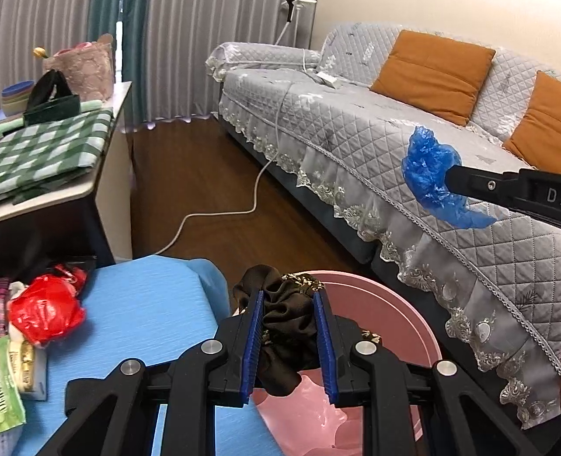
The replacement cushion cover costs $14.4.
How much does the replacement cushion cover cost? The replacement cushion cover costs $14.4.
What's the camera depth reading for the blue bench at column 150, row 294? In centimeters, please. 24.8
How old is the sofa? I can't tell the sofa's age from the photo.
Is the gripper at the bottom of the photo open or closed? Partly open
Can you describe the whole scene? This is a living room with a dark wood floor, grey curtains and a long sofa under a quilted grey cover with orange cushions. In the foreground, a black gripper with blue fingers is at a piece of dark brown fabric over a pink basin, next to a blue-covered surface with some packages on it. Another black gripper reaches in from the right with crumpled blue plastic at its tip.
